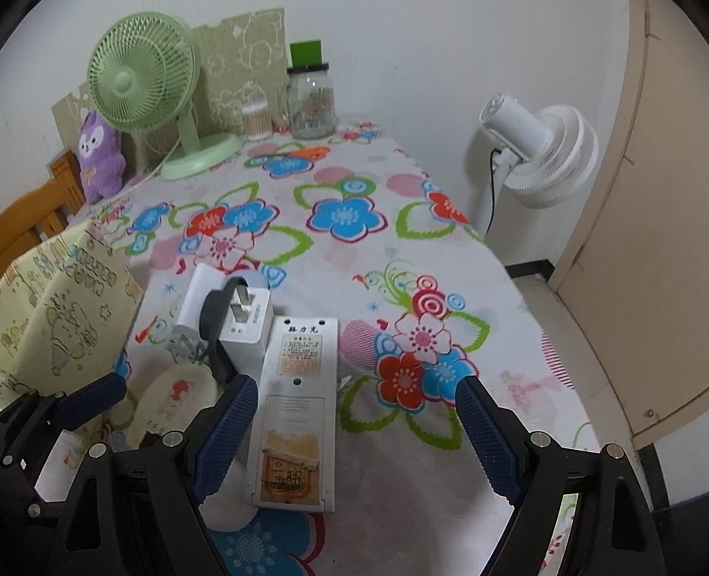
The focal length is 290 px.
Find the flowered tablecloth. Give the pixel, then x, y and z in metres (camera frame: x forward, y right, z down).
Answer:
(406,242), at (0.263, 0.047, -0.042)

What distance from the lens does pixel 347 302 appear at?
218mm

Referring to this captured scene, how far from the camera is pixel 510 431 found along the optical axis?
0.071 meters

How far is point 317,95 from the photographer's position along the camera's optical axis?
40.5 centimetres

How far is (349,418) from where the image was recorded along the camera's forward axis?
15.9 centimetres

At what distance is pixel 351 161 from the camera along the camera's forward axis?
38.8 cm

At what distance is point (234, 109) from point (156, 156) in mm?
214

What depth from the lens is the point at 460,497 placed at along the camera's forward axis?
0.399ft

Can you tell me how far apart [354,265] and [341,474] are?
16.2cm

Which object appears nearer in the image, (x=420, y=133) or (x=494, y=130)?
(x=494, y=130)

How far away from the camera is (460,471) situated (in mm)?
132

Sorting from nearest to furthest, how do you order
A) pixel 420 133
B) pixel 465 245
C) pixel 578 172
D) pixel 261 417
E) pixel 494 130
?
pixel 261 417 < pixel 465 245 < pixel 578 172 < pixel 494 130 < pixel 420 133

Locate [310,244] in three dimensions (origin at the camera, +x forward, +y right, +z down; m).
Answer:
(0.265, -0.040, -0.040)

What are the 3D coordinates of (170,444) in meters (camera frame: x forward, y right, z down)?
(0.063, -0.054, 0.045)

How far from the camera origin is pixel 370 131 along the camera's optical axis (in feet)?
1.593

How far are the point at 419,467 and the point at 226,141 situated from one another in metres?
0.563

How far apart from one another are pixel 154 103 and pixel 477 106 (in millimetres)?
695

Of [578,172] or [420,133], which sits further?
[420,133]
